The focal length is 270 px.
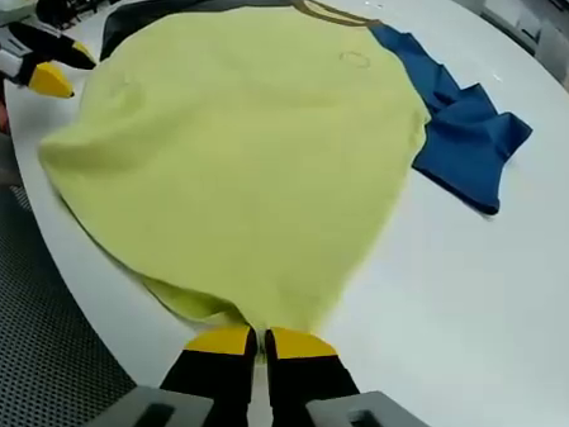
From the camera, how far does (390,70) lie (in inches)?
9.69

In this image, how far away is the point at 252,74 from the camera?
0.730 ft

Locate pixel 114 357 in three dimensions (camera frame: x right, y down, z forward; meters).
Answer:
(-0.095, 0.086, 0.115)

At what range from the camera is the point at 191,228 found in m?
0.149

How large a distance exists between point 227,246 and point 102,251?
86 mm

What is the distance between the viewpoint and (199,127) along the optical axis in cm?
18.3

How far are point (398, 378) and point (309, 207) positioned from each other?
11.8 cm

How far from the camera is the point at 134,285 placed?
0.136m

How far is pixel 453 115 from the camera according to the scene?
8.09 inches

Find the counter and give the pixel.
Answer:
[493,305]

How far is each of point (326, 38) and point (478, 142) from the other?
206 mm

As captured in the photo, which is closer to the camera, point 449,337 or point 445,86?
point 449,337

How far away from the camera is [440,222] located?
6.69 inches

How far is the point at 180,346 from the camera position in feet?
0.408

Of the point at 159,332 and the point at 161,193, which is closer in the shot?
the point at 159,332

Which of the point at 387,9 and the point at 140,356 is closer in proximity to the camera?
the point at 140,356

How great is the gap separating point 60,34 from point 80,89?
0.084 m

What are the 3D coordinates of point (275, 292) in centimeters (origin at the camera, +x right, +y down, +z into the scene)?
(-0.4, 4.1, 13.6)
